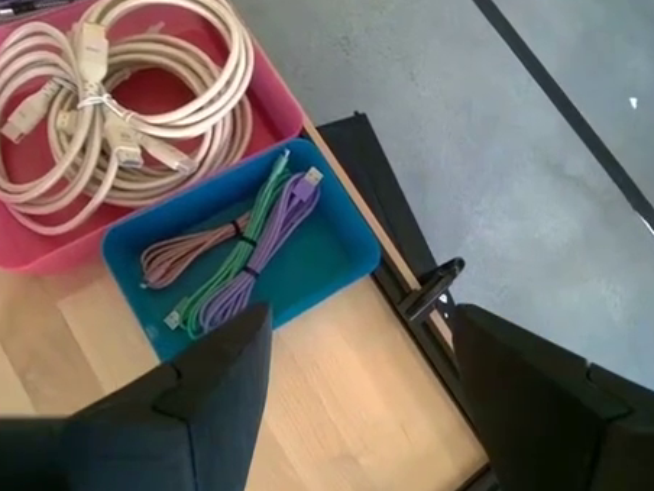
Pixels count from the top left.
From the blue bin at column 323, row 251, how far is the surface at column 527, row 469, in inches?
Around 14.1 inches, point to point.
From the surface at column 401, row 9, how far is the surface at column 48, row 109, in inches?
Around 57.8 inches, point to point.
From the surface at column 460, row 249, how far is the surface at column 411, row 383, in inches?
Around 40.4 inches, point to point.
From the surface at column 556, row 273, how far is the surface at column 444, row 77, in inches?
Around 28.3 inches, point to point.
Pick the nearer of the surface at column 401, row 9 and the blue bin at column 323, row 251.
Pretty sure it's the blue bin at column 323, row 251.
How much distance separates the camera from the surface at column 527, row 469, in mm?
Looks like 76 millimeters.
